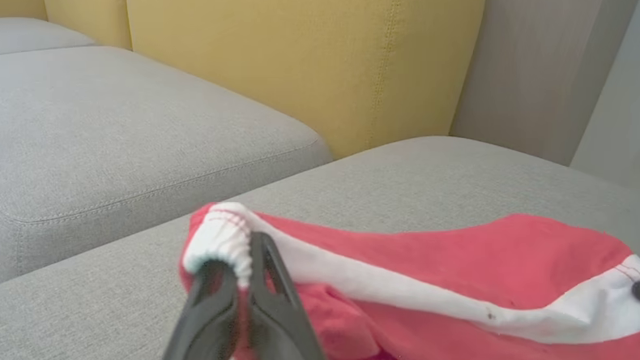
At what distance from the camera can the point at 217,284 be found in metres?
0.08

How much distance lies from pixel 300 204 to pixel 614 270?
249 millimetres

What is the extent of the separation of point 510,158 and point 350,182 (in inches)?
10.24

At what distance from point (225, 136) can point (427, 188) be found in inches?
12.76

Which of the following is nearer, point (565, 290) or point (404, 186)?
point (565, 290)

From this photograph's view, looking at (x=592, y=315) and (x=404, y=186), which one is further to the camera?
(x=404, y=186)

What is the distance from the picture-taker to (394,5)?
70.2 cm

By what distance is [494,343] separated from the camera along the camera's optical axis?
166 mm

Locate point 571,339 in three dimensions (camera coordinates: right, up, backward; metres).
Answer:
(0.130, -0.084, -0.223)

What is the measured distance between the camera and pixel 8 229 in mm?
413

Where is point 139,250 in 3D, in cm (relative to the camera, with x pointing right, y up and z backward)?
(-15.9, -6.3, -32.8)

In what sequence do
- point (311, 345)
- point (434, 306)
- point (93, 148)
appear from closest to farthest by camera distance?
1. point (311, 345)
2. point (434, 306)
3. point (93, 148)

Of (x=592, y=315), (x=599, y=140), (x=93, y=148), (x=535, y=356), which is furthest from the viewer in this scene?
(x=599, y=140)

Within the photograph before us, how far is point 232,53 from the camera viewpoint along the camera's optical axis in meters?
0.99

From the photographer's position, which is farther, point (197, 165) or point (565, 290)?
point (197, 165)

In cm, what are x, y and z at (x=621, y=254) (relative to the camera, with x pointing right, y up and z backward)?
(18.5, -4.7, -27.4)

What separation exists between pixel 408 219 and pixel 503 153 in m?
0.29

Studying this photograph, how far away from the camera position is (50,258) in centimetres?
41.6

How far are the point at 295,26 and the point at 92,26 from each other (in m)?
1.26

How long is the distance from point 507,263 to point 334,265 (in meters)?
0.19

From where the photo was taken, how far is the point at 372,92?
29.87 inches

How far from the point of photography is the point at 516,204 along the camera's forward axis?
463 millimetres

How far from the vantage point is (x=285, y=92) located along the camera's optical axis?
34.82 inches
